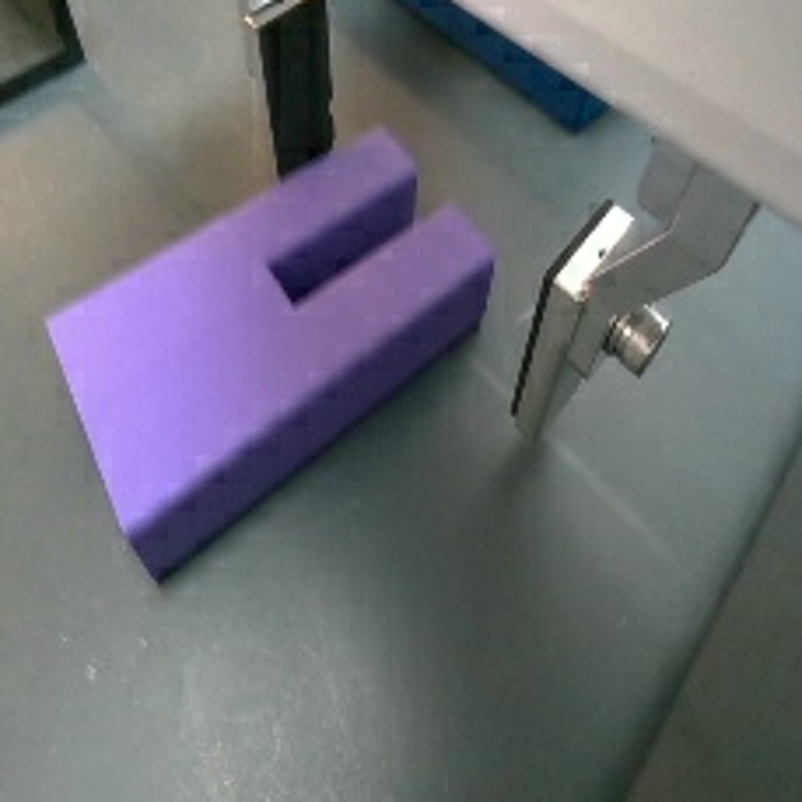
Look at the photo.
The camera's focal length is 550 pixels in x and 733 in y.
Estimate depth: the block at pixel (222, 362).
12.5 centimeters
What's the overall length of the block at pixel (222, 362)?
9.8 centimeters
